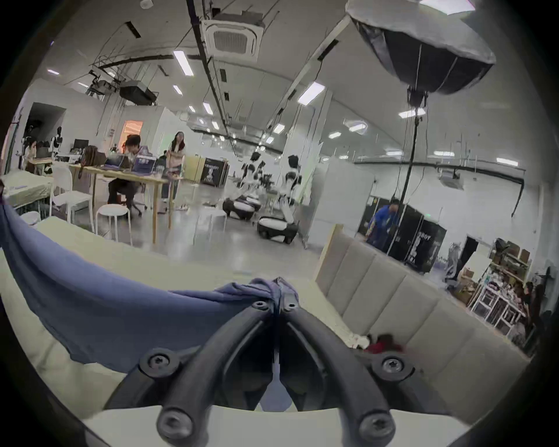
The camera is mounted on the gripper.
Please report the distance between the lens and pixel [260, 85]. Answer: Close to 4913 mm.
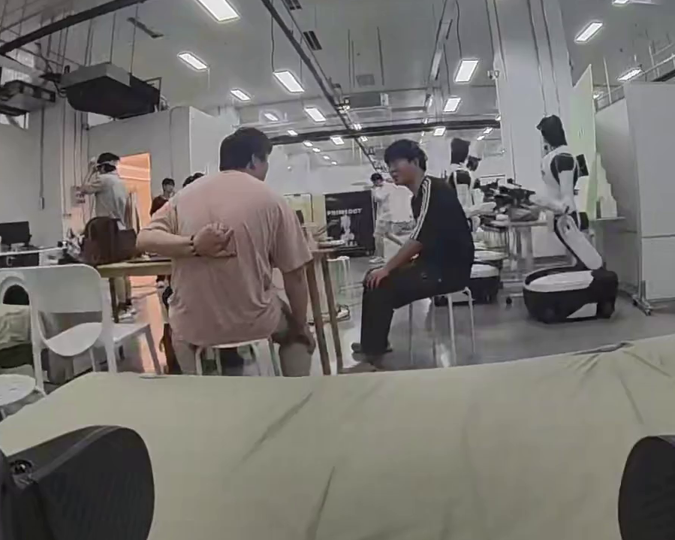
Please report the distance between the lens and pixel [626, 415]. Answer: Close to 658 mm.
